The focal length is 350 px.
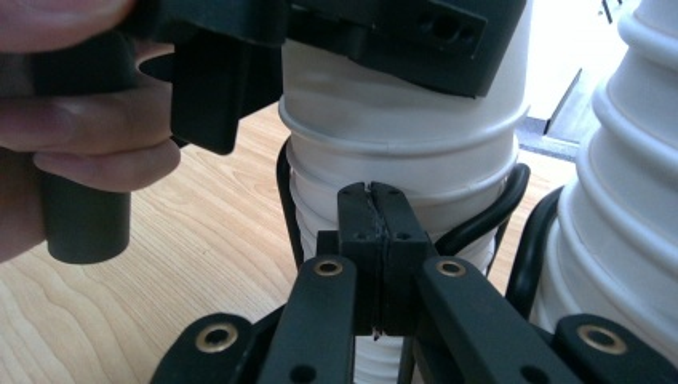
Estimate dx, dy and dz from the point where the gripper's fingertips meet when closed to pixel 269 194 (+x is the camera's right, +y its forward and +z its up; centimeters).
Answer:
(-7.4, 22.1, 0.7)

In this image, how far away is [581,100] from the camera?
5.924 ft

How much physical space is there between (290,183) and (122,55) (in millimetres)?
74

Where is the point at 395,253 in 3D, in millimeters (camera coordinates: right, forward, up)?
(15, 86, -15)

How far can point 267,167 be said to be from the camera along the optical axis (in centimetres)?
37.2

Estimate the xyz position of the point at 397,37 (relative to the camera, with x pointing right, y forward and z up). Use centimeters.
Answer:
(1.1, 6.3, 2.8)

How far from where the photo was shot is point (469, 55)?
0.063 meters

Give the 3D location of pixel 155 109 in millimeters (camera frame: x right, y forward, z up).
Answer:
(-45, 86, 21)

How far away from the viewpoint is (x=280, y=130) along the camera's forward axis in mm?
438

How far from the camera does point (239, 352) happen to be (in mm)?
62

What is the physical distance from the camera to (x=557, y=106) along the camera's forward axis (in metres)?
1.654

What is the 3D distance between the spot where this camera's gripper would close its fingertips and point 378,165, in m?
0.019

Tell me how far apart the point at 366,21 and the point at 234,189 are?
305mm

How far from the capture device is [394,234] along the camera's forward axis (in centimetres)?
8.7

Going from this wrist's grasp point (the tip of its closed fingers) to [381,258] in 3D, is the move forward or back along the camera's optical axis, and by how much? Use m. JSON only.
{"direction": "back", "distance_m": 0.023}

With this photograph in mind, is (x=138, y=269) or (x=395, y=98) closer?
(x=395, y=98)

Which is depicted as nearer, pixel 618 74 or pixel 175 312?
pixel 618 74

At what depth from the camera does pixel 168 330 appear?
0.225m

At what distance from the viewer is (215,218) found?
31.1 cm

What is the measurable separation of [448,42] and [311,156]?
0.201 feet

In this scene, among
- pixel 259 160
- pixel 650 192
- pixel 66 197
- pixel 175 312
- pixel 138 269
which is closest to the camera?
pixel 650 192

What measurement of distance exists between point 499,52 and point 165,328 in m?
0.245

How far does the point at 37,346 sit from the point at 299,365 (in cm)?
26.0

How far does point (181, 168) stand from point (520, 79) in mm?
361

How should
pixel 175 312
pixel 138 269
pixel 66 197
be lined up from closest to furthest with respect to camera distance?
1. pixel 66 197
2. pixel 175 312
3. pixel 138 269

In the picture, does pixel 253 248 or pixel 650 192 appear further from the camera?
pixel 253 248

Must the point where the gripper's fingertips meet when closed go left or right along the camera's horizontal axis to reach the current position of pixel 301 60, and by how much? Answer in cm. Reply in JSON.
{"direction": "left", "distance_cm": 1.9}
